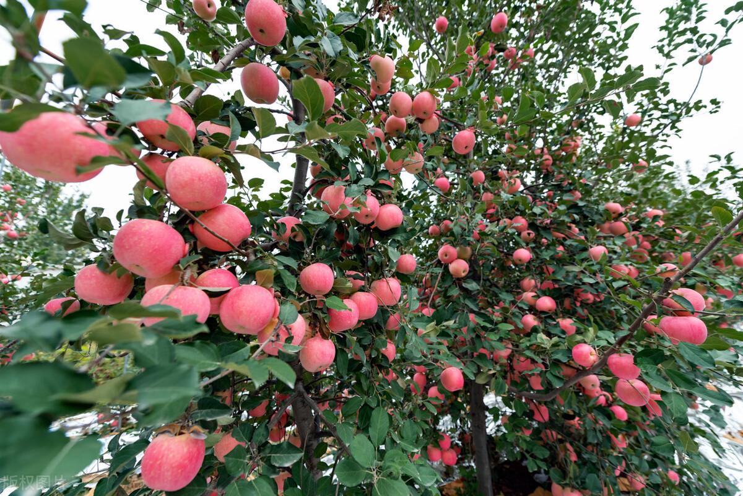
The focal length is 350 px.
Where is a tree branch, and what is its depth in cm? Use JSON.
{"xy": [220, 68], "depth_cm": 49.5}
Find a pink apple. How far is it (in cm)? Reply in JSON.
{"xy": [148, 247], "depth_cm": 36.4}
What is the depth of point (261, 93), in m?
0.59
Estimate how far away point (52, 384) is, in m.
0.23
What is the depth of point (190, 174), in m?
0.38
